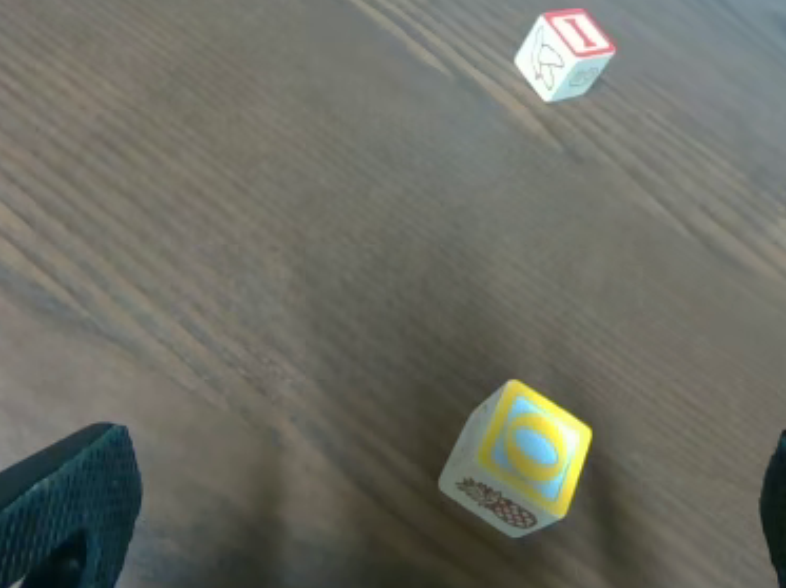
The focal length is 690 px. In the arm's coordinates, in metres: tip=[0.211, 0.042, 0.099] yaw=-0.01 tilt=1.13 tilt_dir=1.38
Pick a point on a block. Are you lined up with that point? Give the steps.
Block: pixel (517, 458)
Where the gripper would land if lowered vertically: (287, 585)
Offset right in the image ~ 0.054 m
Offset up in the image ~ 0.031 m
Image right, in the arm's axes = (cos(yaw), sin(yaw)) = (cos(-0.01), sin(-0.01)) = (1.000, -0.010)
Image up, in the arm's axes = (-sin(yaw), cos(yaw)) = (0.010, 1.000)
Move = offset right * image right + offset up * image up = 0.054 * (1.000, -0.010) + 0.031 * (0.010, 1.000) = (0.054, 0.030) m
Goal = tip + move = (0.211, 0.042) + (0.054, 0.030) = (0.265, 0.072) m
Length of the move = sqrt(0.054**2 + 0.030**2) = 0.062 m
Lined up (within 0.02 m)? 0.062 >= 0.02, so no
